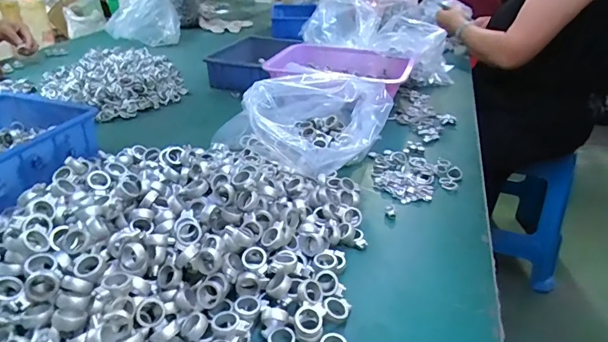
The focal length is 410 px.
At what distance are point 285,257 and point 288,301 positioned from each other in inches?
1.88

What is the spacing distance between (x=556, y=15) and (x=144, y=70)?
35.49 inches

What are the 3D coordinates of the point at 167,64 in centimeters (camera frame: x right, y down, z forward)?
(-34.2, -26.6, 103.8)

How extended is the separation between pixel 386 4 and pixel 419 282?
3.729 ft

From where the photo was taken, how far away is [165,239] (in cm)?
43.8

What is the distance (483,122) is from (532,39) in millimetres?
213

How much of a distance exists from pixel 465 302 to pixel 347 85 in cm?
37.0

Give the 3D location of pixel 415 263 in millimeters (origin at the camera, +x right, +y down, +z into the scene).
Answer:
(130, 107, 483)

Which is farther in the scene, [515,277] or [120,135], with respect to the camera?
[515,277]

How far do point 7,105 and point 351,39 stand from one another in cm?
74.5

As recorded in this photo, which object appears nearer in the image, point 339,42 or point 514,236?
point 339,42

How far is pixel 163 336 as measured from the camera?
36.5cm

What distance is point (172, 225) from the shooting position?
18.03 inches

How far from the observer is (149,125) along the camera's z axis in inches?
33.56

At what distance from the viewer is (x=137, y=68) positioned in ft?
3.016

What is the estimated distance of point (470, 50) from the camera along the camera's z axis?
1075 millimetres

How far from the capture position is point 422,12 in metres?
1.331

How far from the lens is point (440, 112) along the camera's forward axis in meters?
0.824

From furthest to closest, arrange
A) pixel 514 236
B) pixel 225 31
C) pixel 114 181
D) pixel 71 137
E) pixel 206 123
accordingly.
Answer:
pixel 225 31
pixel 514 236
pixel 206 123
pixel 71 137
pixel 114 181

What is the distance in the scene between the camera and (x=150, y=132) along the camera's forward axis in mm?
850

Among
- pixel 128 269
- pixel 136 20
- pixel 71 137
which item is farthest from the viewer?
pixel 136 20

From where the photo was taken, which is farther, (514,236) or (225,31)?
(225,31)

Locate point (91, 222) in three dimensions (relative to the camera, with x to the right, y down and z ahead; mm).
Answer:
(-214, 52, 417)
